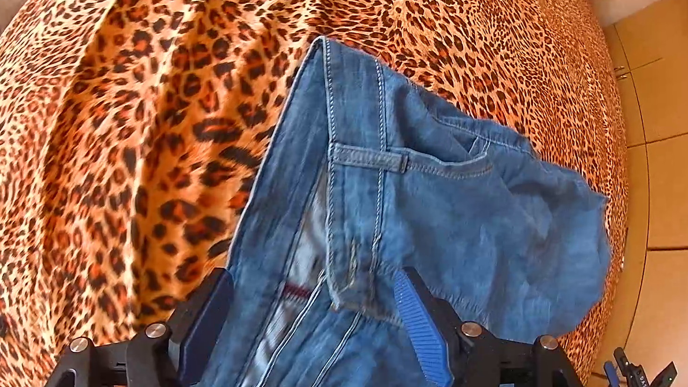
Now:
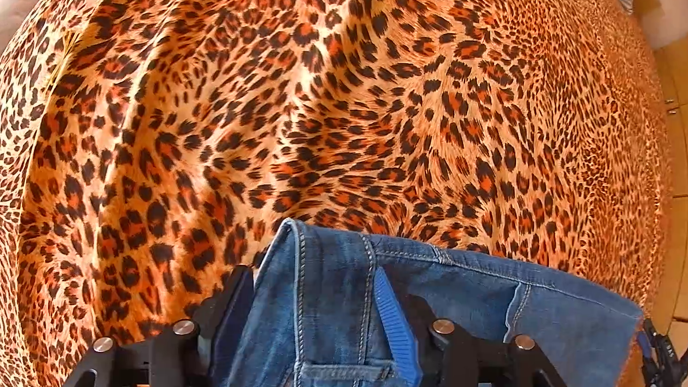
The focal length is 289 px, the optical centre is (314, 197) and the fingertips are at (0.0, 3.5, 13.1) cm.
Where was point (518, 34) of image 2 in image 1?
out of view
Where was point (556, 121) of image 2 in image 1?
[492, 32]
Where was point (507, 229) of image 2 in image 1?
[466, 86]
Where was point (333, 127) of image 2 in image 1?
[339, 7]
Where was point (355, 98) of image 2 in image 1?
out of view
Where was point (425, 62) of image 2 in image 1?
out of view
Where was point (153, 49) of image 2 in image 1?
out of view
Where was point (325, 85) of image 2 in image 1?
out of view
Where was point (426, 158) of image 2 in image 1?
[400, 31]
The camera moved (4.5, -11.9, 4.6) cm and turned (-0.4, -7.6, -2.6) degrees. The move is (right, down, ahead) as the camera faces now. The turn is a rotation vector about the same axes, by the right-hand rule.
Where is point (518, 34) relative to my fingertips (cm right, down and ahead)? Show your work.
Same point in image 1: out of view, so can't triangulate
Depth by eye ≈ 16.7 cm
Right of the camera ≈ 17.0 cm
Down from the camera ≈ -13.6 cm
Offset = (right, down, depth) − fingertips = (17.0, -13.6, 16.7) − (0.0, 3.5, 13.1) = (17.0, -17.1, 3.6) cm
Between the fingers? no
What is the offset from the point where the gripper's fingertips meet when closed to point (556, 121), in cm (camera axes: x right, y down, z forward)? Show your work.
Same point in image 1: (492, 32)
Lens distortion: too large to triangulate
Depth by eye ≈ 16.2 cm
Right of the camera ≈ 19.0 cm
Down from the camera ≈ -6.0 cm
Offset = (right, down, depth) − fingertips = (19.0, -6.0, 16.2) − (0.0, 3.5, 13.1) = (19.0, -9.5, 3.1) cm
Between the fingers? no
